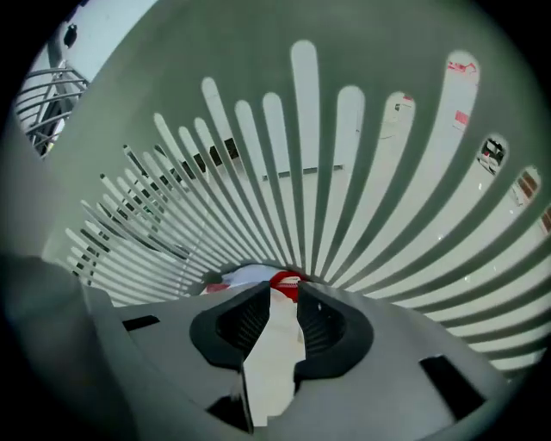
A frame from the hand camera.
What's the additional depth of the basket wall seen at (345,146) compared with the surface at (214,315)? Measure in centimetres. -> Roughly 23.6 cm
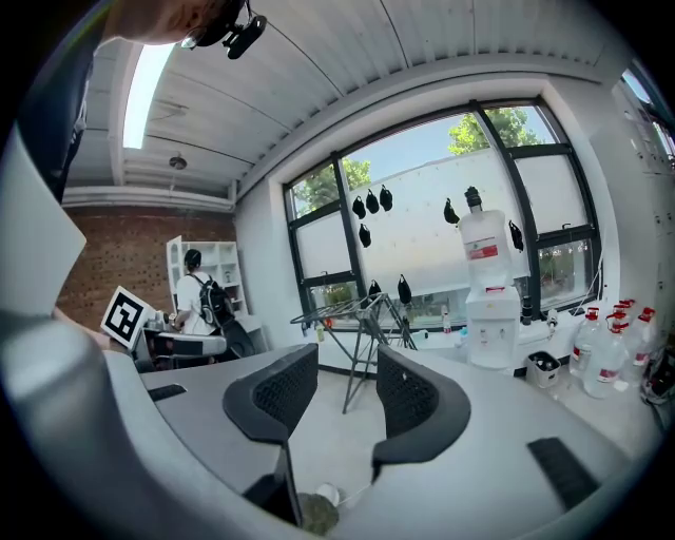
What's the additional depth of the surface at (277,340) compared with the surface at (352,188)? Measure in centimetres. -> Roughly 40.3 cm
